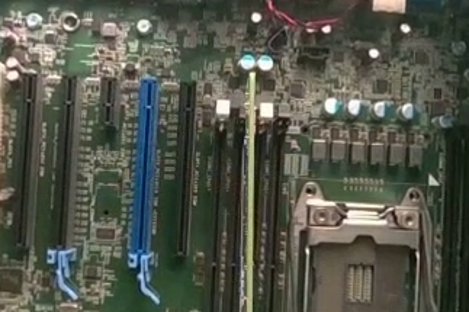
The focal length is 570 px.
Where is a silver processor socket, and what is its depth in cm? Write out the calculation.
Pixel: (359, 273)
Endpoints: (287, 280), (428, 284)
Size in the image = √((428 - 287)² + (284 - 280)²) = 141 px
True size ≈ 7.6 cm
Distance = focal length · true size / size in the image = 570 · 7.6 / 141 = 30.7 cm
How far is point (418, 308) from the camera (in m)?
0.304
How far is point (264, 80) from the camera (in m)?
0.308
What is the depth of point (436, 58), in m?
0.313
